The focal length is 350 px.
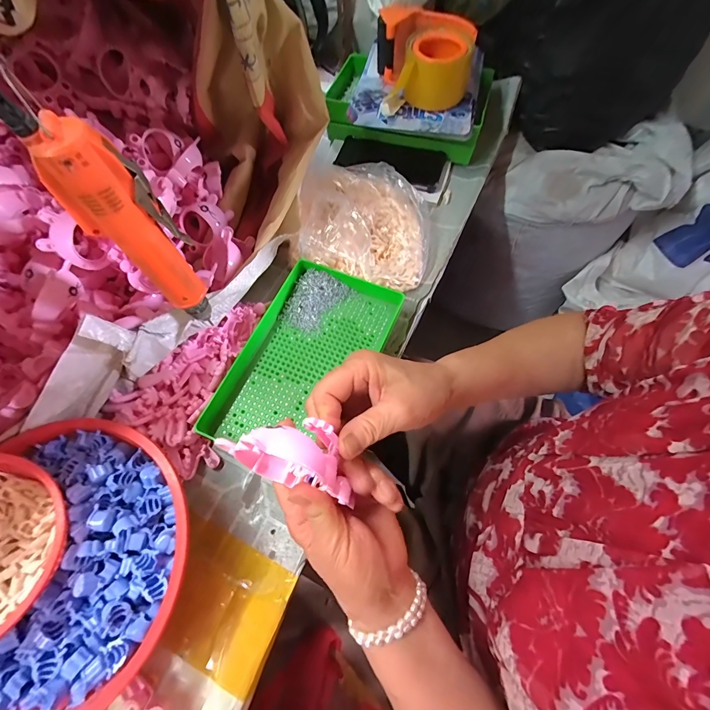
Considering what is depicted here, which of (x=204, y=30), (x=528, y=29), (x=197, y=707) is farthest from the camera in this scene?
(x=528, y=29)

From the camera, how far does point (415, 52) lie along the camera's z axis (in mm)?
430

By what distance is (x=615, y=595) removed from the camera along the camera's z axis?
0.202 m

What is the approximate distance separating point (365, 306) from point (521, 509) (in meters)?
0.278

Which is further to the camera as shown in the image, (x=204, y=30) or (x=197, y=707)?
(x=204, y=30)

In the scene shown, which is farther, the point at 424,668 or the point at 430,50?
the point at 430,50

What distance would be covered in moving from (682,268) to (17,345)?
3.466ft

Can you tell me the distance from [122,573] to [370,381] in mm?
246

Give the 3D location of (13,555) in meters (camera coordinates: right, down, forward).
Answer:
(-0.270, 0.158, 0.278)

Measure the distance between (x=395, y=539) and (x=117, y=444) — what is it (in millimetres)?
266

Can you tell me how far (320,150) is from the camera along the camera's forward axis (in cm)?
60.7

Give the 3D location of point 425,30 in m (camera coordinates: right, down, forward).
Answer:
(0.093, -0.427, 0.456)

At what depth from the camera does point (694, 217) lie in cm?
66.0

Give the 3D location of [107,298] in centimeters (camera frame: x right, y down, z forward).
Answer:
(-28.7, -6.5, 40.6)

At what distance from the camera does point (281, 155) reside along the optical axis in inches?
18.34

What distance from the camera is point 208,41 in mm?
343

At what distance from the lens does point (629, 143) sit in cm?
58.4

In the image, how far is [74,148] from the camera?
0.192m

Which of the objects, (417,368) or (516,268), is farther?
(516,268)

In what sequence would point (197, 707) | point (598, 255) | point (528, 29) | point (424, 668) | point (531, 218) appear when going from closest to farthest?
point (424, 668) → point (197, 707) → point (528, 29) → point (531, 218) → point (598, 255)

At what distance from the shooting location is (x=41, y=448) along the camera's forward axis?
31.7 centimetres

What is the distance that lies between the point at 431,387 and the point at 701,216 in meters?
0.764

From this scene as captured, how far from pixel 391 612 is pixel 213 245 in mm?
423
